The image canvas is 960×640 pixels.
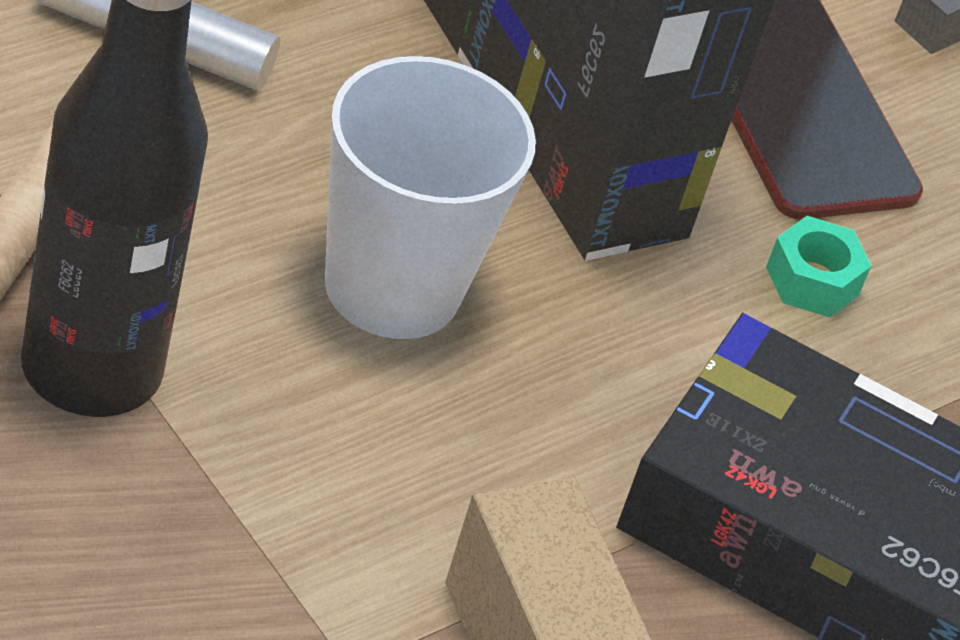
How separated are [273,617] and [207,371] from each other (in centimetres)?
12.8

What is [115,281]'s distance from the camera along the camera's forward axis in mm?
1240

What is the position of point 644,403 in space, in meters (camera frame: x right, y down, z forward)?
(0.071, 0.036, 1.366)

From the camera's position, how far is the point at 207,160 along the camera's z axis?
1.412 metres

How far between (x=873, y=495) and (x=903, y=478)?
0.058 feet

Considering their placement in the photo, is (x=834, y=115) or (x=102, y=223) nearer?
(x=102, y=223)

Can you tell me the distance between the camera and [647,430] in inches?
53.37

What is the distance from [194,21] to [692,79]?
9.39 inches

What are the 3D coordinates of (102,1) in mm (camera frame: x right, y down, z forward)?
(-172, -145, 1437)

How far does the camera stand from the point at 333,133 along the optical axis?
4.268 ft

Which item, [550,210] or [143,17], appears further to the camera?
[550,210]

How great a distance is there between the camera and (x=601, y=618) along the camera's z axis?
120.6 centimetres

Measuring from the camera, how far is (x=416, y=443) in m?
1.325

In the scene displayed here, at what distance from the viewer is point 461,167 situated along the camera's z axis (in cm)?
136.6

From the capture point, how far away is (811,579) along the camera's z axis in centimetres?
127.7

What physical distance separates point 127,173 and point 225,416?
6.03 inches

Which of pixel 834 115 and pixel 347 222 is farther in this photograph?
pixel 834 115
